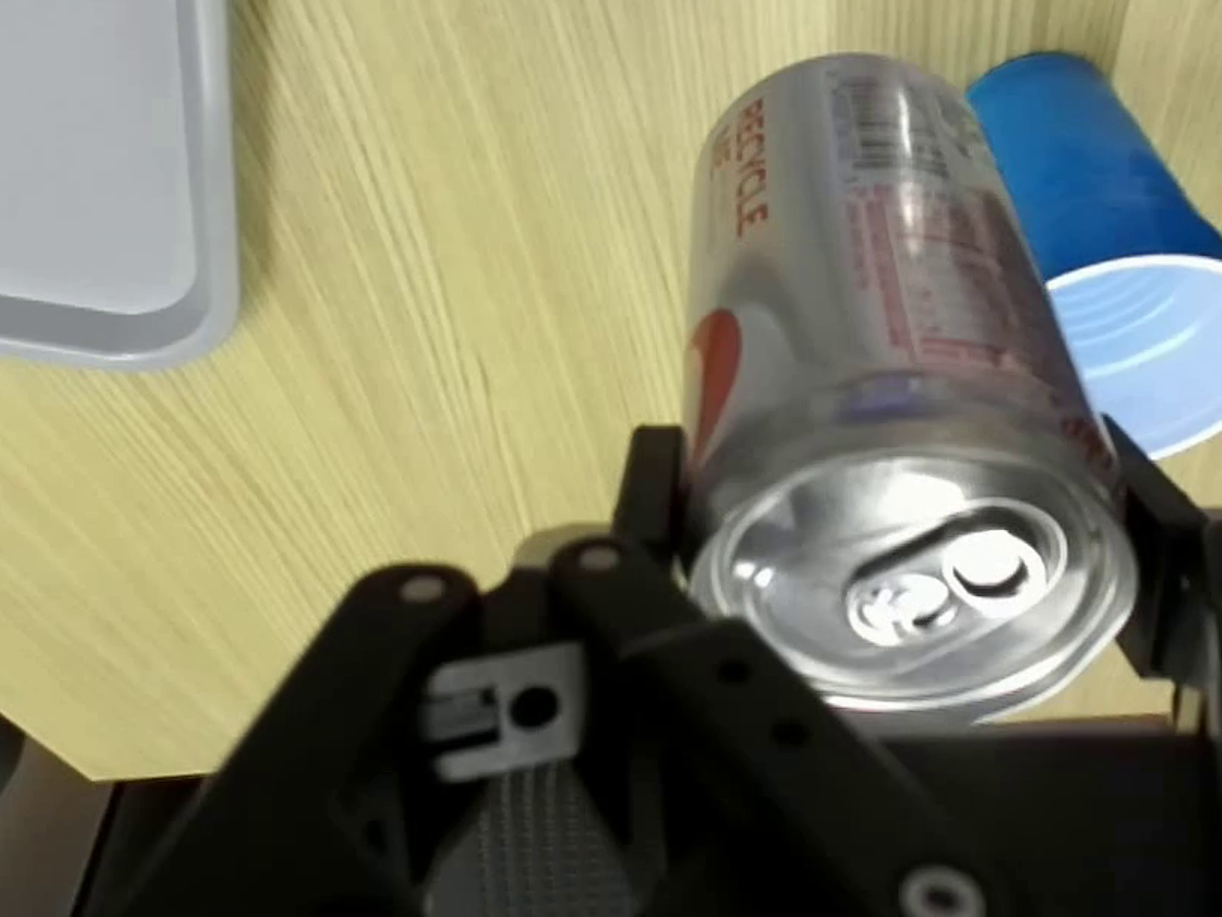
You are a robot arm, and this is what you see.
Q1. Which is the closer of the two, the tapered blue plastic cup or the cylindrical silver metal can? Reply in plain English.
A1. The cylindrical silver metal can, I think.

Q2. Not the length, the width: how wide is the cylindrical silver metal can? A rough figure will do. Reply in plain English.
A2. I'd estimate 51 millimetres.

